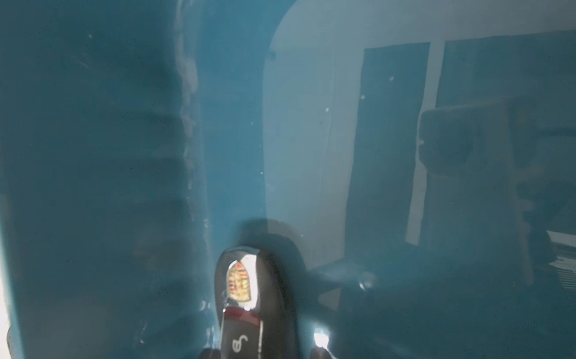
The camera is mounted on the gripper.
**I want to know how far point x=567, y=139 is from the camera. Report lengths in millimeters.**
67 millimetres

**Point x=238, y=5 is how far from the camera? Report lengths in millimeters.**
99 millimetres

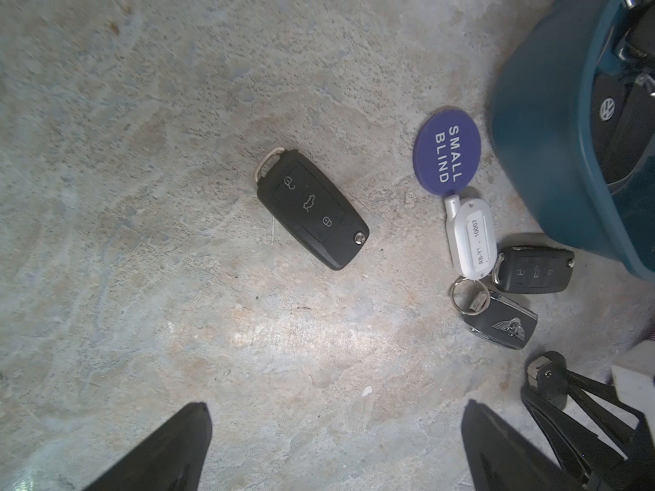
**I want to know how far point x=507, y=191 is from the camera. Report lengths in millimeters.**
191 millimetres

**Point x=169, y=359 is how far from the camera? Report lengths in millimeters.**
159 millimetres

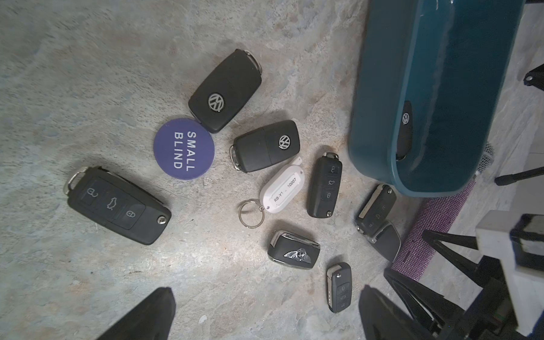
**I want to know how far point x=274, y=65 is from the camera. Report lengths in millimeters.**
191 millimetres

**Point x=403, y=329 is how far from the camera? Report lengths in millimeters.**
63 millimetres

